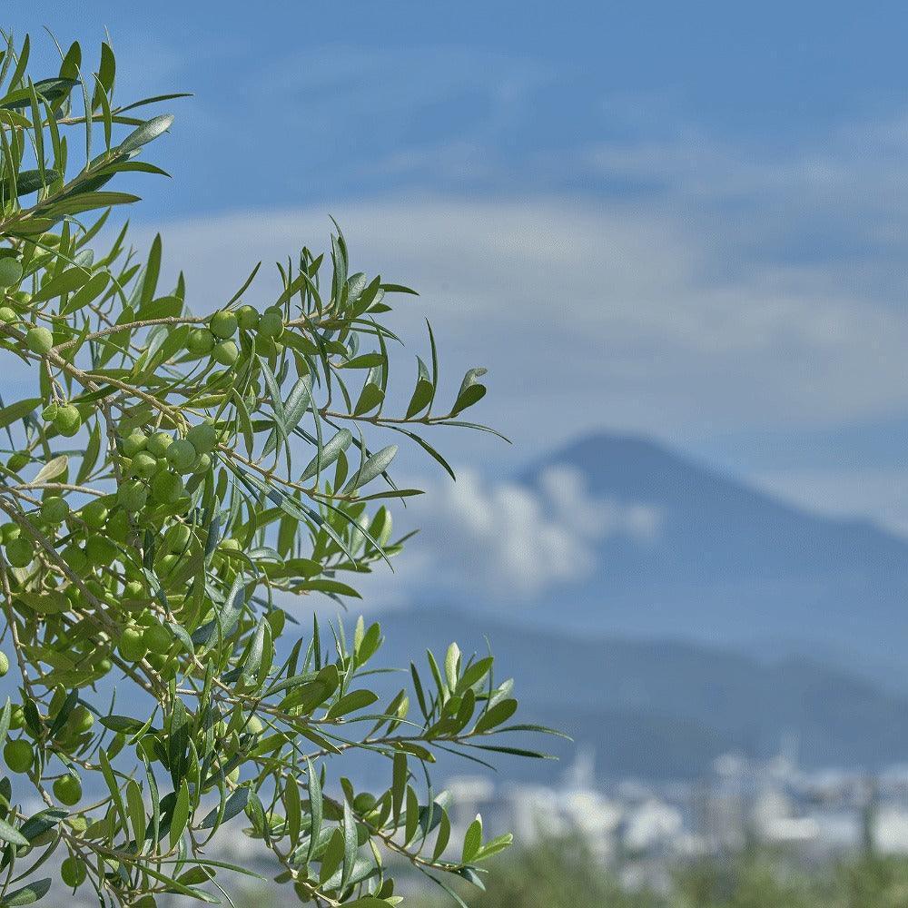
Q1. What's the spatial distance between the cluster of olives at column 163, row 465 and the spot at column 150, row 534 in meters? No need to be exact. Answer in a sentence.
A1. The actual distance between the cluster of olives at column 163, row 465 and the spot at column 150, row 534 is close to 0.06 m.

Q2. what is distance between the spot at column 123, row 454 and the spot at column 116, row 150
Give it in meters. No need to be exact. Answer in a sentence.
A2. distance from the spot at column 123, row 454 to the spot at column 116, row 150 is roughly 0.19 m

Q3. Is the camera more than 0.6 m away from the cluster of olives at column 163, row 465?
A3. yep

